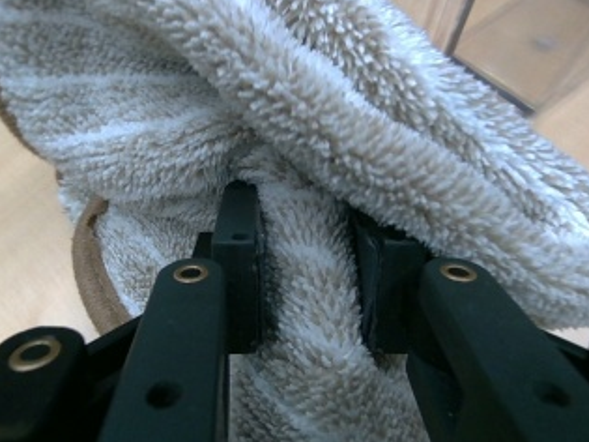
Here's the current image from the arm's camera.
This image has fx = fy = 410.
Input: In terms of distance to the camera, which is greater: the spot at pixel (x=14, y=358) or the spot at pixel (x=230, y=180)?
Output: The spot at pixel (x=230, y=180).
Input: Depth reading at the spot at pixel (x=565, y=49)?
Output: 17.7cm.
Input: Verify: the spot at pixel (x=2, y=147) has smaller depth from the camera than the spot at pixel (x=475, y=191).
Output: No.
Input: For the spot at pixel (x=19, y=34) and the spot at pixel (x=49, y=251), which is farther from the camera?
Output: The spot at pixel (x=49, y=251).
